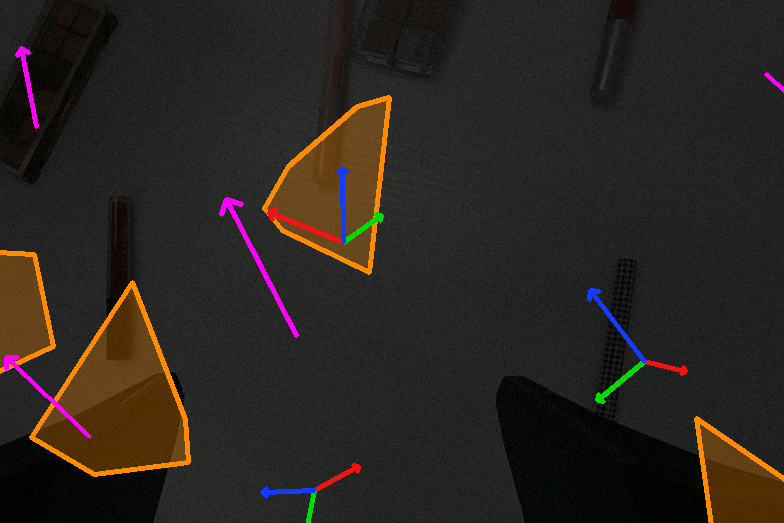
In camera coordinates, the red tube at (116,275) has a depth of 335 mm.
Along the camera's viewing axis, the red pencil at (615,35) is 279 mm out.
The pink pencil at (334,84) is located 226 mm from the end effector's fingertips.
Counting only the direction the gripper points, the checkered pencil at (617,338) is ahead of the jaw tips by 85 mm.
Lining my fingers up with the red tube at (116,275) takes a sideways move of 136 mm to the left.
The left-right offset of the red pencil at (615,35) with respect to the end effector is 143 mm to the right.
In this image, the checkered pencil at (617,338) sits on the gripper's right.
